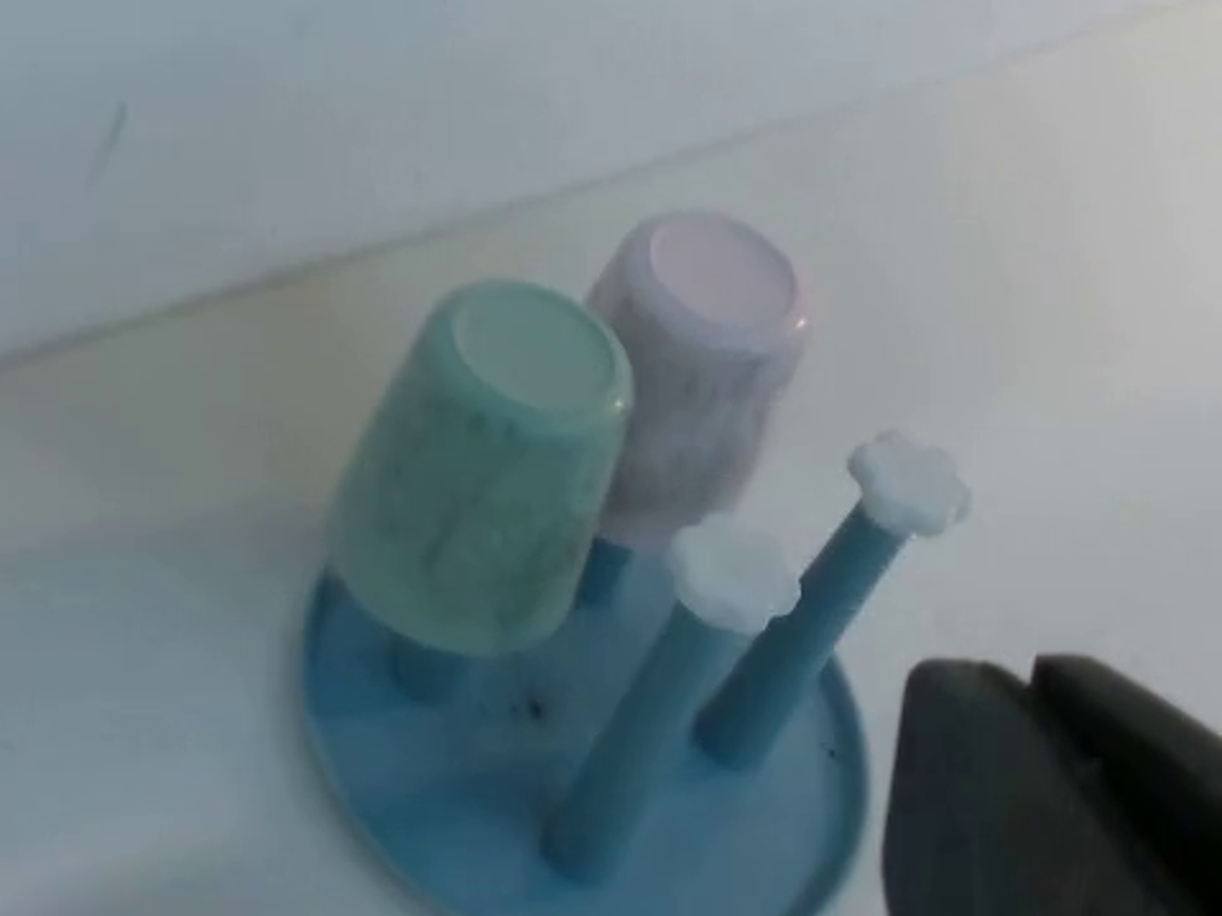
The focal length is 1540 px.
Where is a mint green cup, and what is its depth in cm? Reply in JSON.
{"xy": [473, 486], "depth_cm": 41.1}
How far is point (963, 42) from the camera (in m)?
0.843
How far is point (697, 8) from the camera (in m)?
0.670
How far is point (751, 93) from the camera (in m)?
0.751
